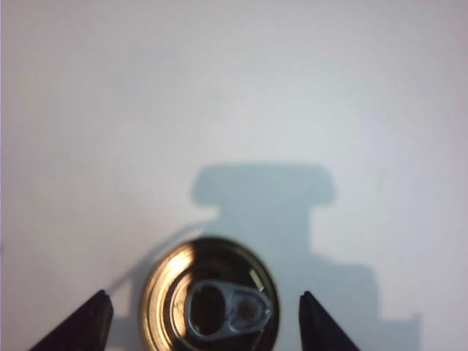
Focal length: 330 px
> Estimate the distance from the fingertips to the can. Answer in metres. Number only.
0.061
